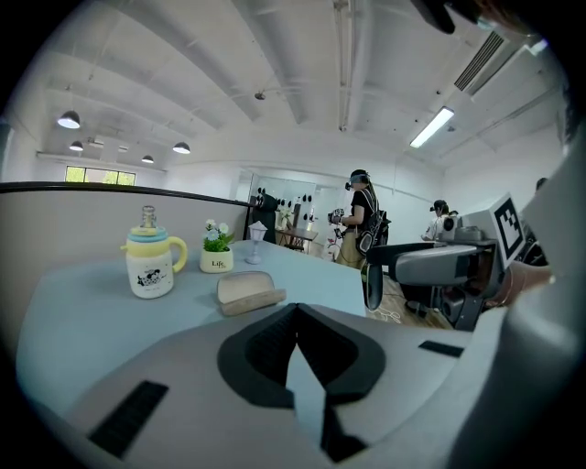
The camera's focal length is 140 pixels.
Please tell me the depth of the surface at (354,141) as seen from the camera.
2.892 m
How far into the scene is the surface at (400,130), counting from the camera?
2.152 m
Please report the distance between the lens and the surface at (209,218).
0.820 m
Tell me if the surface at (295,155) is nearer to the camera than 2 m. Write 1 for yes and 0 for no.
0
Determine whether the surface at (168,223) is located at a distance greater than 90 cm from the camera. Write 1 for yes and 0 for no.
0
